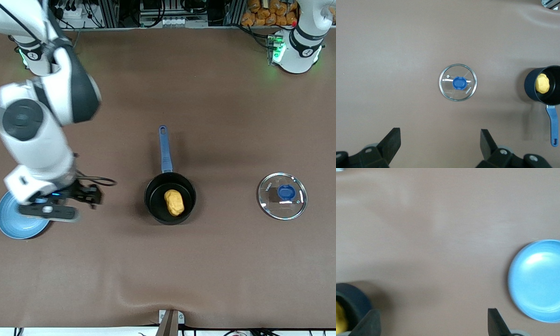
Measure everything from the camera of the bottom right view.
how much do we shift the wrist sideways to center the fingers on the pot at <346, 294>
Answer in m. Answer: left: 0.194 m
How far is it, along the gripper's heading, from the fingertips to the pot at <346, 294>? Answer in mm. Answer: 206 mm
